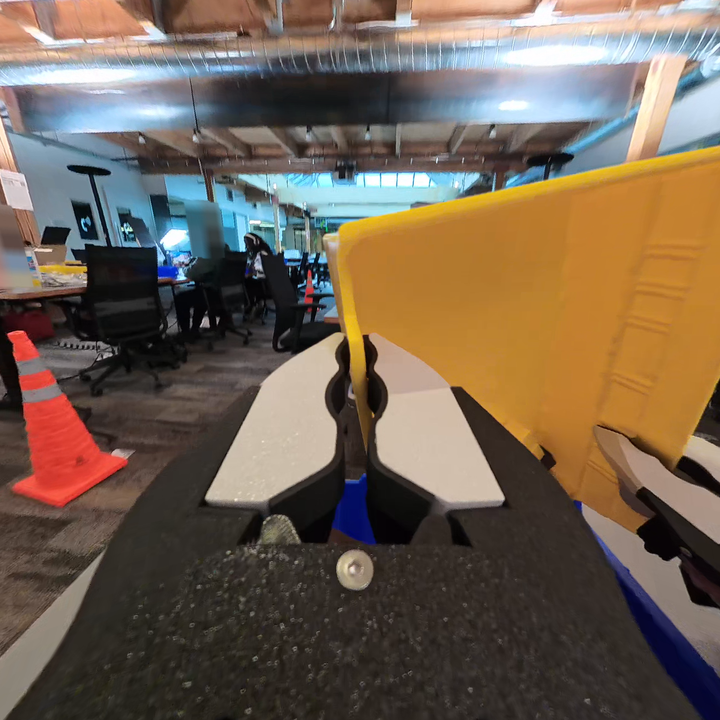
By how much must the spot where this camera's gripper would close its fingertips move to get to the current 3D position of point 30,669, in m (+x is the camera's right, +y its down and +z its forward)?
(-0.276, 0.270, 0.111)

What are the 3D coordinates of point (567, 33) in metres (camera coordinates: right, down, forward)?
(1.722, -2.705, 2.506)

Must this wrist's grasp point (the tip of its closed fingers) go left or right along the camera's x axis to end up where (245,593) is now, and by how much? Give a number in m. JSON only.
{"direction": "left", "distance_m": 0.016}

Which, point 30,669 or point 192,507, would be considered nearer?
point 192,507

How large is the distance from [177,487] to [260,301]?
4864 millimetres

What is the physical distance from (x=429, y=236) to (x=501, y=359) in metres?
0.116

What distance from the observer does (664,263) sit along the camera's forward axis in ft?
0.603

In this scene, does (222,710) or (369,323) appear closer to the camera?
(222,710)

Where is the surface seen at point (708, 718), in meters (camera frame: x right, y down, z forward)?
(0.245, 0.252, 0.212)

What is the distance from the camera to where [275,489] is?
65 mm

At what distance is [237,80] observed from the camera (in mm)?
3341

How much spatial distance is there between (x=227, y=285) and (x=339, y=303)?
3.486 meters

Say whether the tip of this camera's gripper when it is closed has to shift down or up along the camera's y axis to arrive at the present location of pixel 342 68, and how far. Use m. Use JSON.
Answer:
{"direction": "up", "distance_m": 2.733}

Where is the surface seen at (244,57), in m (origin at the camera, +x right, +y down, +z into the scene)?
(-1.086, -2.844, 2.845)

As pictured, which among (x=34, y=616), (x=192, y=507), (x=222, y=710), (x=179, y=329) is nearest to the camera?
(x=222, y=710)

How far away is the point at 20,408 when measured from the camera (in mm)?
1982

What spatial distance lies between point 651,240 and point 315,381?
0.746 ft

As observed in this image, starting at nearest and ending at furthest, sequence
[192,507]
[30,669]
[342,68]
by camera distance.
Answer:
[192,507]
[30,669]
[342,68]

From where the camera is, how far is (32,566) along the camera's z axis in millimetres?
1020

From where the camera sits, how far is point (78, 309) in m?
2.067

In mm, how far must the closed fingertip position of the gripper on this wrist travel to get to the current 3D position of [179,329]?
4160

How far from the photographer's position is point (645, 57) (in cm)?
257.3

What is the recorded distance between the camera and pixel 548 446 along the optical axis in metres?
0.283

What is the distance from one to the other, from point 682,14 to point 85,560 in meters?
5.149

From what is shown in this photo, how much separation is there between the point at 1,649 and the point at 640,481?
1.463 metres

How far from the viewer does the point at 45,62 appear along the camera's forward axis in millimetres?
2977
